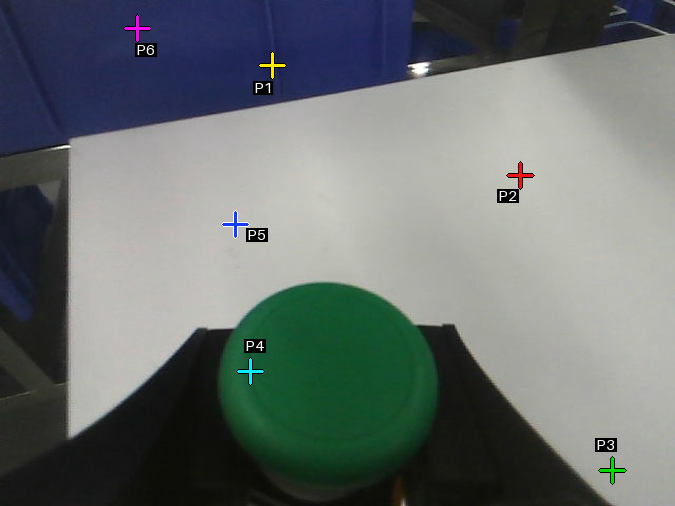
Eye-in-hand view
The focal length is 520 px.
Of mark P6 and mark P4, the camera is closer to mark P4.
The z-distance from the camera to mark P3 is 23.2 cm.
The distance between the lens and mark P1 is 45.8 cm.
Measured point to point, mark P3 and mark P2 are 19.1 cm apart.
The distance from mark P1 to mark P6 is 11.2 cm.
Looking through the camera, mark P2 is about 35.8 cm away.
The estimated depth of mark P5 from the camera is 33.5 cm.
